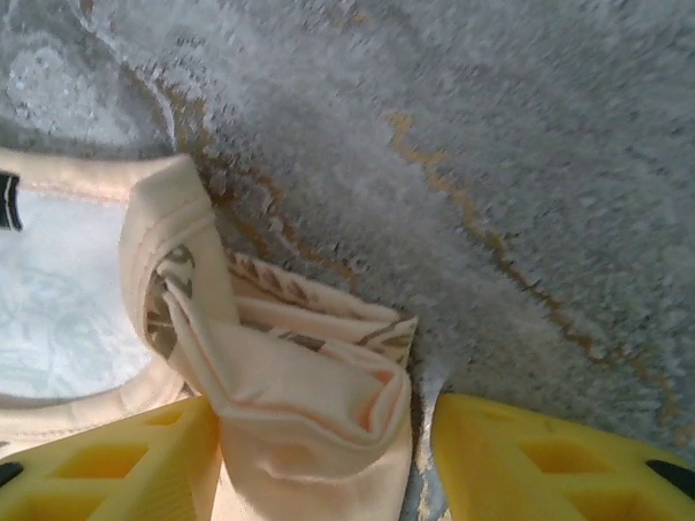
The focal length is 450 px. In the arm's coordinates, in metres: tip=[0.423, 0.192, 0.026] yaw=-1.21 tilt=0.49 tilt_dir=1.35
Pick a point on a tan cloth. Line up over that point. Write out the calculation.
Tan cloth: pixel (297, 362)
Spot straight below the gripper: (333, 415)
Error right in the picture ≈ -0.003 m
Error up in the picture ≈ 0.014 m
Picture right, in the arm's axes = (cos(yaw), sin(yaw)) = (cos(-1.21), sin(-1.21)) = (0.353, -0.936)
Picture up, in the arm's axes = (-sin(yaw), cos(yaw)) = (0.936, 0.353)
Move = error right × picture right + error up × picture up = -0.003 × (0.353, -0.936) + 0.014 × (0.936, 0.353) = (0.012, 0.008) m
New position = tip + move = (0.423, 0.192) + (0.012, 0.008) = (0.435, 0.200) m
Length of the move = √(0.012² + 0.008²) = 0.014 m
Lined up already (within 0.02 m)? 0.014 < 0.02, so yes
